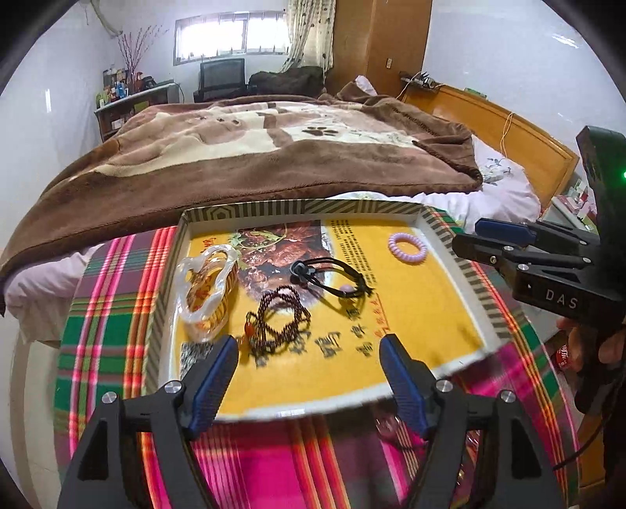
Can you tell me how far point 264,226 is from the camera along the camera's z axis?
0.299 m

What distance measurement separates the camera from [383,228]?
31.7 centimetres

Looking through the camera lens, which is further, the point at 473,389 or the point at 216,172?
the point at 216,172

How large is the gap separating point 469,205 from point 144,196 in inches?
31.86

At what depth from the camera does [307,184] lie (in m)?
0.463

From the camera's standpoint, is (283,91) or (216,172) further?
(283,91)

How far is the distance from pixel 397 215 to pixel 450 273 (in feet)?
0.373

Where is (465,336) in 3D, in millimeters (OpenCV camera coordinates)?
(166, 67, 214)

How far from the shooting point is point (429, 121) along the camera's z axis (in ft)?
3.303

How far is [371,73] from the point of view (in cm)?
132.6

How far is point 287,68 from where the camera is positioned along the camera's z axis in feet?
5.469

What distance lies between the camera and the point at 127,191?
400 millimetres

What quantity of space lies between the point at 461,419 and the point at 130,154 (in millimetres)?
752

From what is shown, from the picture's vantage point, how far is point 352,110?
123.9 cm

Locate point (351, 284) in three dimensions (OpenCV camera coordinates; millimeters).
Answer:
(41, 10, 243)

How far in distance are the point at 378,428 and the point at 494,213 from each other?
722mm

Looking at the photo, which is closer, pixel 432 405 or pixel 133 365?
pixel 432 405
